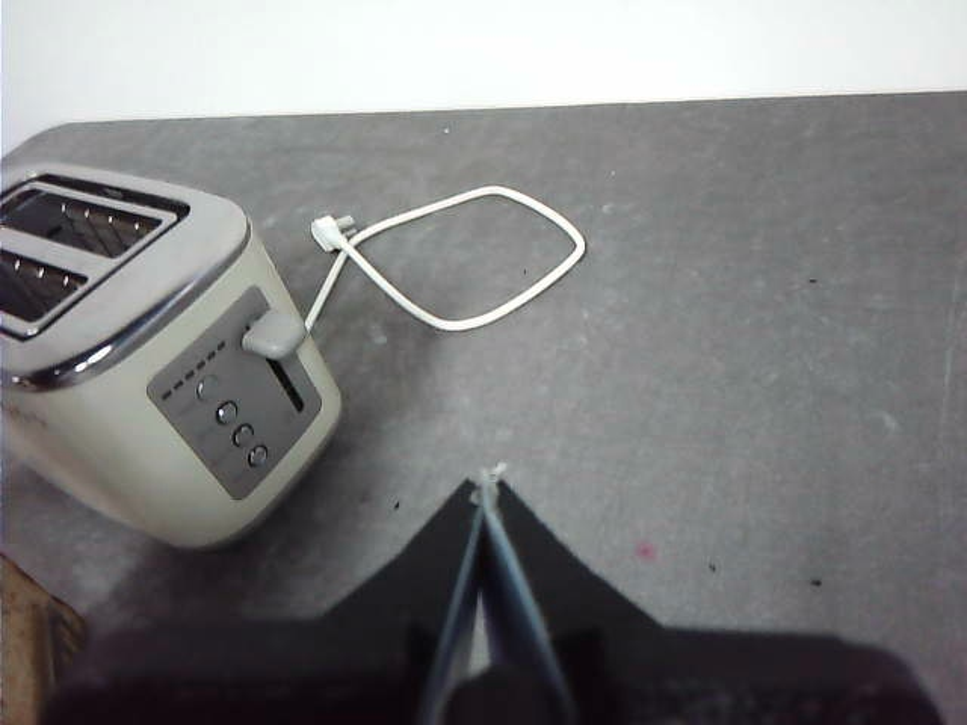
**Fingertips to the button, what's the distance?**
29.1 cm

